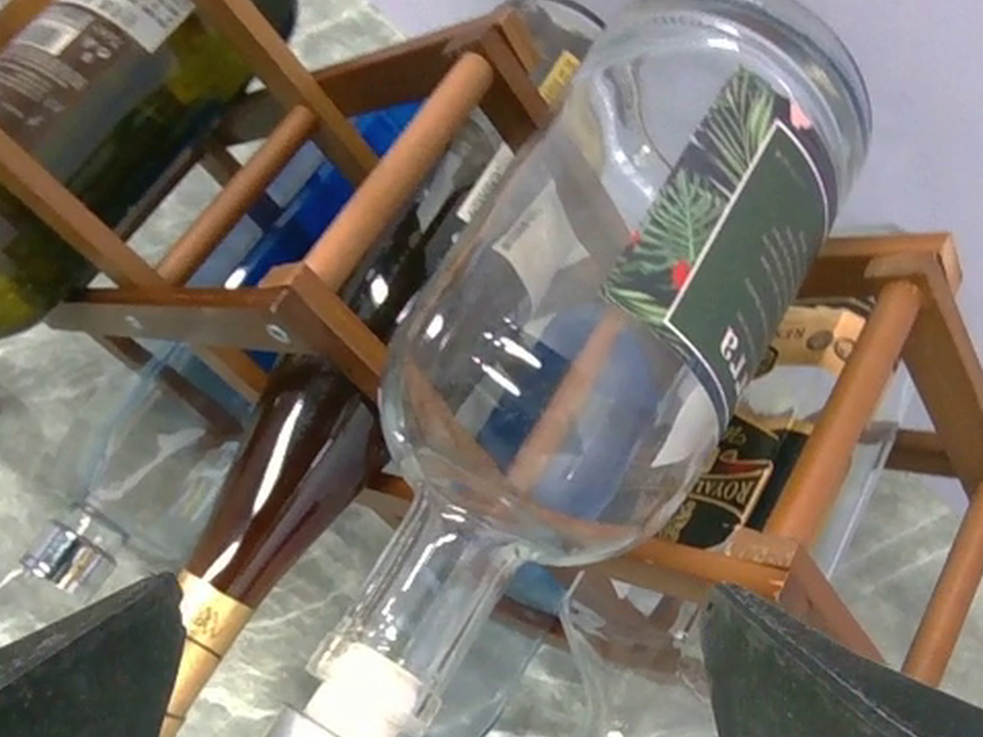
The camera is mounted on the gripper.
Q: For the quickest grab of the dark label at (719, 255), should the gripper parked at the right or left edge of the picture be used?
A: right
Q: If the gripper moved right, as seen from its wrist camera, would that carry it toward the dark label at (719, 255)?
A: yes
